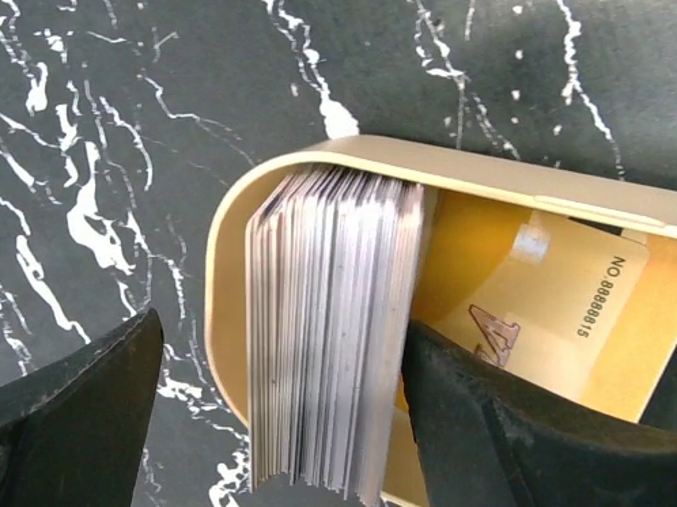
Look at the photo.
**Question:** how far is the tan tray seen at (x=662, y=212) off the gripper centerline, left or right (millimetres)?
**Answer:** 83 millimetres right

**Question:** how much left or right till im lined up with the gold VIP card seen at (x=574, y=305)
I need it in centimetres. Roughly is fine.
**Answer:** 8 centimetres right

